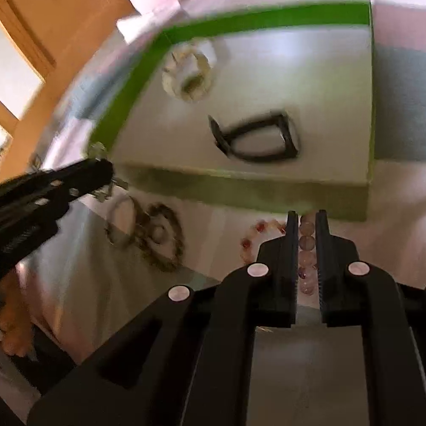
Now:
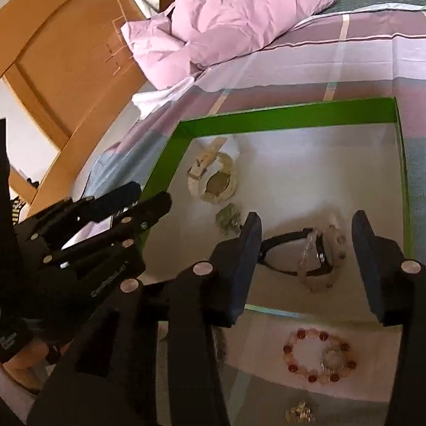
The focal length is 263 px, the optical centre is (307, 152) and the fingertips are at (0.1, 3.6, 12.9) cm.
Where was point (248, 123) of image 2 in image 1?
[226, 26]
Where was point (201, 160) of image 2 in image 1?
[177, 56]
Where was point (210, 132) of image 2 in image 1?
[189, 36]
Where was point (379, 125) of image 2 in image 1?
[353, 27]
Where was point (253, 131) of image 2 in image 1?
[231, 32]
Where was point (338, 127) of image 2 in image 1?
[314, 31]
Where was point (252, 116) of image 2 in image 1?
[231, 17]
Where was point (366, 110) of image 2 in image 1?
[341, 13]
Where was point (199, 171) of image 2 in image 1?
[175, 67]
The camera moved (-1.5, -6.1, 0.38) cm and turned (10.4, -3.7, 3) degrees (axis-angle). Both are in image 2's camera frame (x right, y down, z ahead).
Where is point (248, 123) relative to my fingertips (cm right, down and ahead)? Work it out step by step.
Match in image 1: (226, 26)
Lens distortion: too large to triangulate
Depth ≈ 30.5 cm
Right of the camera ≈ -7.1 cm
Down from the camera ≈ -3.5 cm
From the fingertips = (right, down, depth) - fingertips = (-7.1, -3.5, 30.5) - (0.1, 3.6, 12.9) = (-7.2, -7.1, 17.6) cm
Between the fingers? no
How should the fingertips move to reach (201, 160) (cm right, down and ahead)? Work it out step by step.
Match in image 1: (177, 56)
Lens distortion: too large to triangulate
Depth ≈ 27.8 cm
Right of the camera ≈ -11.9 cm
Down from the camera ≈ 0.9 cm
From the fingertips = (right, down, depth) - fingertips = (-11.9, 0.9, 27.8) - (0.1, 3.6, 12.9) = (-12.0, -2.7, 14.9) cm
Between the fingers? no
